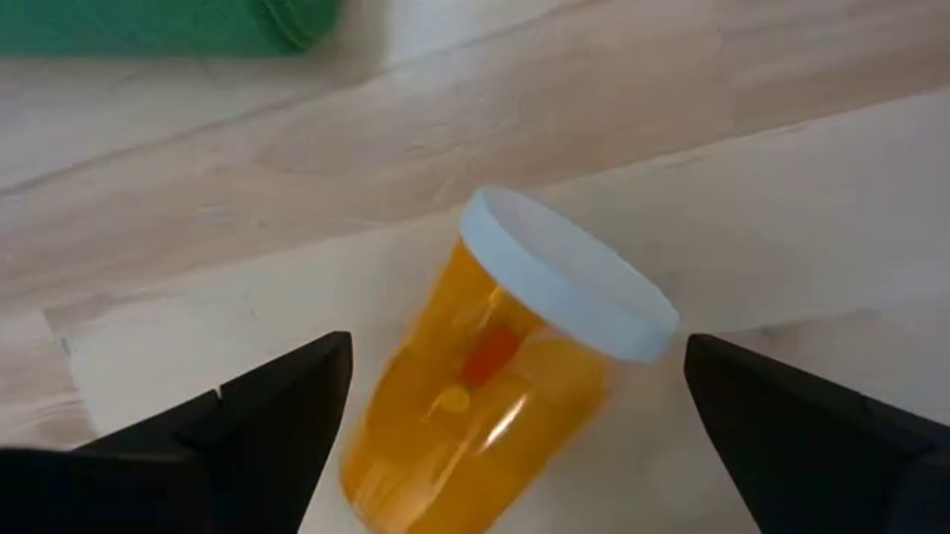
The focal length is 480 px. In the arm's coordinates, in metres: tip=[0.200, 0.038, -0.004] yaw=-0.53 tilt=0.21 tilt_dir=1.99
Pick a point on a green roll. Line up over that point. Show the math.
Green roll: at (48, 27)
Spot straight below the gripper: (520, 350)
Error right in the picture ~ -0.109 m
Error up in the picture ~ 0.071 m
Picture right, in the arm's axes = (cos(yaw), sin(yaw)) = (cos(-0.53), sin(-0.53)) = (0.863, -0.506)
Picture up, in the arm's axes = (-sin(yaw), cos(yaw)) = (0.506, 0.863)
Move = error right * picture right + error up * picture up = -0.109 * (0.863, -0.506) + 0.071 * (0.506, 0.863) = (-0.058, 0.116) m
New position = tip + move = (0.200, 0.038) + (-0.058, 0.116) = (0.142, 0.154) m
Distance to move = sqrt((-0.058)**2 + 0.116**2) = 0.130 m
Lined up before moving (within 0.02 m)? 0.130 >= 0.02, so no
